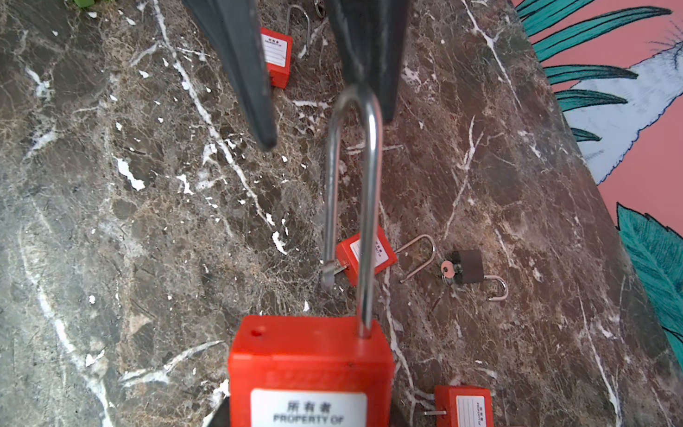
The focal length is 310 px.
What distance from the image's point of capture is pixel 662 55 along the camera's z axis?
1.465 ft

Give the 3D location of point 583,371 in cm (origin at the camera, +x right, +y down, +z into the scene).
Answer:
(26.4, 16.4, 37.1)

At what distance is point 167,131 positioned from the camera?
267mm

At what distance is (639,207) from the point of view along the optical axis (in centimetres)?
48.4

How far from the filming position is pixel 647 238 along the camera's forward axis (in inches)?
18.94

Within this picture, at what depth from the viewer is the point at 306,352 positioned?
70mm

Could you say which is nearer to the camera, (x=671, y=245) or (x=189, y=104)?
(x=189, y=104)

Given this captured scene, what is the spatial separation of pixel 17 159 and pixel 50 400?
0.17 metres

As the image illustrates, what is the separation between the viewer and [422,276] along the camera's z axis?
0.33 m

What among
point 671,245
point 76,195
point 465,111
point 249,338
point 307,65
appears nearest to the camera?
point 249,338

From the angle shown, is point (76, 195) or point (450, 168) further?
point (450, 168)

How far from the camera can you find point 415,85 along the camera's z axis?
0.41 m

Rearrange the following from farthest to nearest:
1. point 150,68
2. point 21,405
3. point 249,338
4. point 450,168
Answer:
1. point 450,168
2. point 150,68
3. point 21,405
4. point 249,338

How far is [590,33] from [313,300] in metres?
0.53

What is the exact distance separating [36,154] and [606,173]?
0.68 meters

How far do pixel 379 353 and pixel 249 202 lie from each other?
228mm

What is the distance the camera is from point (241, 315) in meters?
0.24

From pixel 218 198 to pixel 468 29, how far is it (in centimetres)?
41.9

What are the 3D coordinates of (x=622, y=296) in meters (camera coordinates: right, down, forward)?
(0.347, 0.098, 0.433)

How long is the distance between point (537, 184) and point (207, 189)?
1.324 feet

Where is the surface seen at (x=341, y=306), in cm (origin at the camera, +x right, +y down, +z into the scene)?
(-0.1, 7.9, 28.2)

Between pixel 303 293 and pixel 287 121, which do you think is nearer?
pixel 303 293

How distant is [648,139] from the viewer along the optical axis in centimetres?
46.7
